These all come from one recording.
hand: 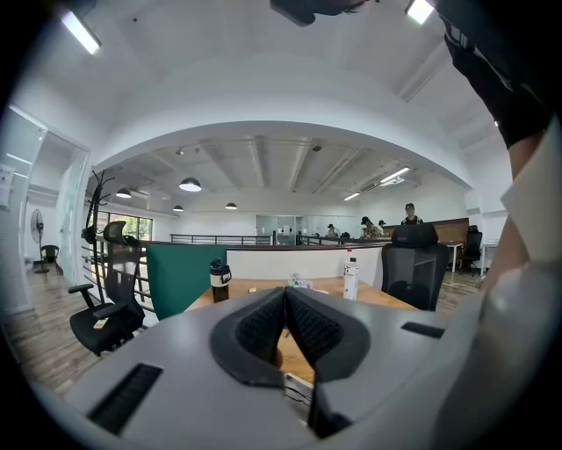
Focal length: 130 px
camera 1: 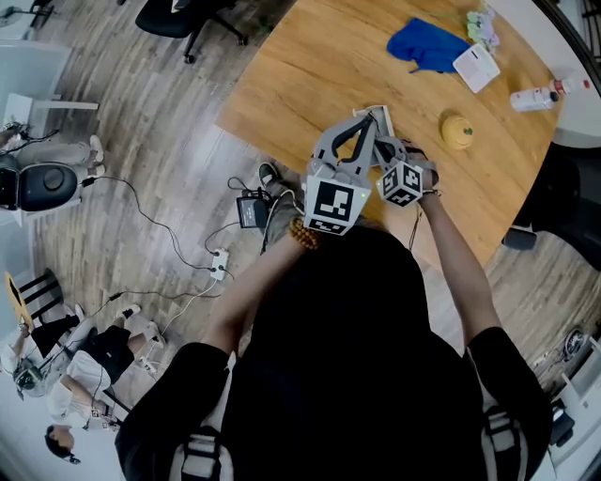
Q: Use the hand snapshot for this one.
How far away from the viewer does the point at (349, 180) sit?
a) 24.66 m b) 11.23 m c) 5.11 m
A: c)
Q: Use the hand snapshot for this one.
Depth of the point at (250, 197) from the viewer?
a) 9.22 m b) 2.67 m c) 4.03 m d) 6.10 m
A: d)
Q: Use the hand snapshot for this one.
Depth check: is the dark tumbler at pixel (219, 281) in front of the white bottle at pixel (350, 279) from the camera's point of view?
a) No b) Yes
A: b)
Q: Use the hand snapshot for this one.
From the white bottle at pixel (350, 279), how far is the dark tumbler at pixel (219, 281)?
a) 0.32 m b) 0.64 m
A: b)
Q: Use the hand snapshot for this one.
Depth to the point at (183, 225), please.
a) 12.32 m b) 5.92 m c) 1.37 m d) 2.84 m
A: b)
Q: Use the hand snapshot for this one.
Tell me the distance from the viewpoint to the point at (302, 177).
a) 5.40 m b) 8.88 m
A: a)
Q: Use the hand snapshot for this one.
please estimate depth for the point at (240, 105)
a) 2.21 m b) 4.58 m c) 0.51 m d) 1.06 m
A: d)
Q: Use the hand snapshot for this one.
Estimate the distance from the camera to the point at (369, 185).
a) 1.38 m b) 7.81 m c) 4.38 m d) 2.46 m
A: c)
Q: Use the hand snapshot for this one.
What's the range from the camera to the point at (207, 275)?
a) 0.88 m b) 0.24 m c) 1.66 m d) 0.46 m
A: a)
